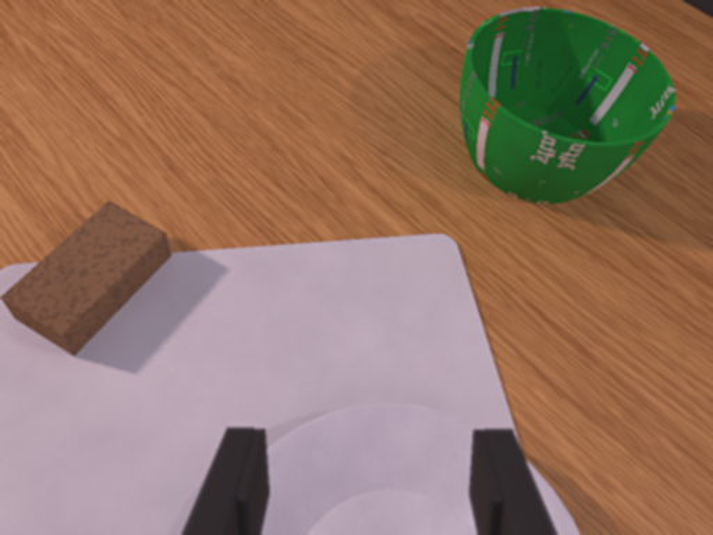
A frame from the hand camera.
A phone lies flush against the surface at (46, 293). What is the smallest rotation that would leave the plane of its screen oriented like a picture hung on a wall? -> 90°
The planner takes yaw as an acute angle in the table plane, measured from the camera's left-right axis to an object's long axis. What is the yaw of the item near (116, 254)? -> 60°
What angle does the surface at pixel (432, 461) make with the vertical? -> 65°
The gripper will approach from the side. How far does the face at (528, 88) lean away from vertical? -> 23°
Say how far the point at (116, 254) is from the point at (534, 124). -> 32 cm
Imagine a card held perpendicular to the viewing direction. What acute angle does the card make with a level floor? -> 35°
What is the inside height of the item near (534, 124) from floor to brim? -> 7 cm
